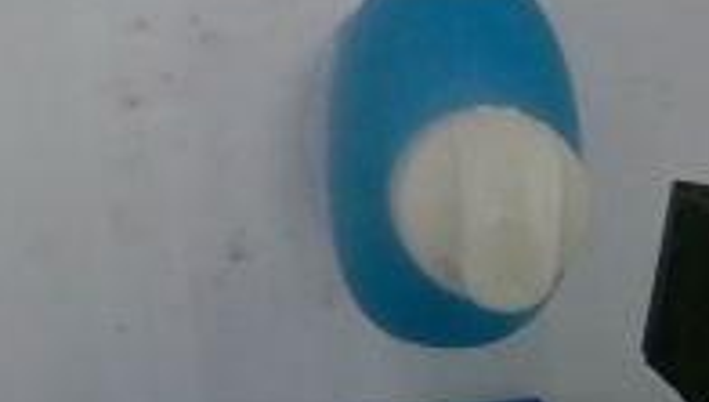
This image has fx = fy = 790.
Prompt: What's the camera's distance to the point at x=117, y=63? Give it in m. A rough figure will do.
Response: Roughly 0.31 m from the viewpoint.

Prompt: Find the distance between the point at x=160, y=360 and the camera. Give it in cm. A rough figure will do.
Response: The depth is 32 cm.

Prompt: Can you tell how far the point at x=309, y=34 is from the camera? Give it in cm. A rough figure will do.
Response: Maybe 32 cm.

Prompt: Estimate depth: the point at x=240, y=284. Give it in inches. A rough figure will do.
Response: It's 13 in away.

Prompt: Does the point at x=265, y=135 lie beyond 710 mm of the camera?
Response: Nope

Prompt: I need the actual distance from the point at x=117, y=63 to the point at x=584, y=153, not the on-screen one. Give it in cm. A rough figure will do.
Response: Somewhere around 19 cm.

